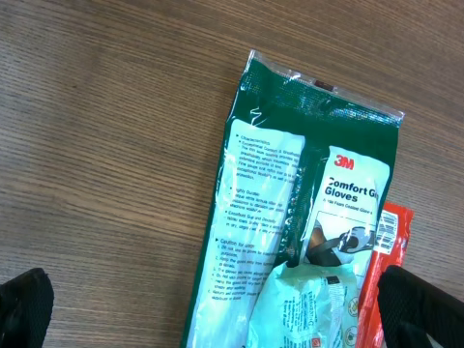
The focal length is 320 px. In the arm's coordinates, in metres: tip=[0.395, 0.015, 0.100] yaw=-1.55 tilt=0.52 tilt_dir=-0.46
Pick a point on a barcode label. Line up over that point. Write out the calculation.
Barcode label: at (388, 221)
Going straight down, the gripper lands at: (171, 227)
Gap right in the picture ≈ 0.163 m
Gap up in the picture ≈ -0.001 m
Picture right, in the arm's axes = (cos(yaw), sin(yaw)) = (cos(-1.55), sin(-1.55)) = (0.021, -1.000)
Picture up, in the arm's axes = (-sin(yaw), cos(yaw)) = (1.000, 0.021)
Move = gap right · picture right + gap up · picture up = 0.163 · (0.021, -1.000) + (-0.001) · (1.000, 0.021) = (0.002, -0.163) m
Goal = tip + move = (0.395, 0.015) + (0.002, -0.163) = (0.397, -0.148) m
Length of the move = √(0.002² + (-0.163)²) = 0.163 m
Lined up before moving (within 0.02 m)? 0.163 ≥ 0.02, so no
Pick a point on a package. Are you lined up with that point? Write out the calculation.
Package: at (310, 140)
Going straight down, the gripper lands at: (171, 227)
Gap right in the picture ≈ 0.091 m
Gap up in the picture ≈ 0.058 m
Picture right, in the arm's axes = (cos(yaw), sin(yaw)) = (cos(-1.55), sin(-1.55)) = (0.021, -1.000)
Picture up, in the arm's axes = (-sin(yaw), cos(yaw)) = (1.000, 0.021)
Move = gap right · picture right + gap up · picture up = 0.091 · (0.021, -1.000) + 0.058 · (1.000, 0.021) = (0.060, -0.090) m
Goal = tip + move = (0.395, 0.015) + (0.060, -0.090) = (0.455, -0.075) m
Length of the move = √(0.060² + (-0.090)²) = 0.108 m
Lined up (within 0.02 m)? 0.108 ≥ 0.02, so no
